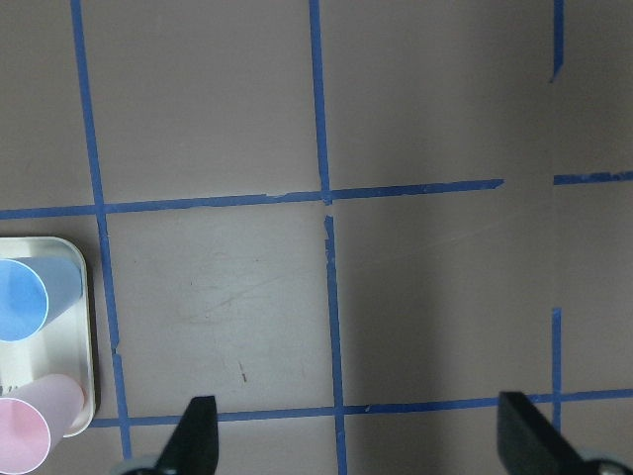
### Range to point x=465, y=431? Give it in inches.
Approx. 20.1 in.

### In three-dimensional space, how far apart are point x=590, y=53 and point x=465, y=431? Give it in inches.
Approx. 16.6 in.

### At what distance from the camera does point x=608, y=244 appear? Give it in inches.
Approx. 19.1 in.

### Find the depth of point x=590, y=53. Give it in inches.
Approx. 18.2 in.

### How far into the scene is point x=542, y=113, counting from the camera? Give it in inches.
Approx. 18.5 in.

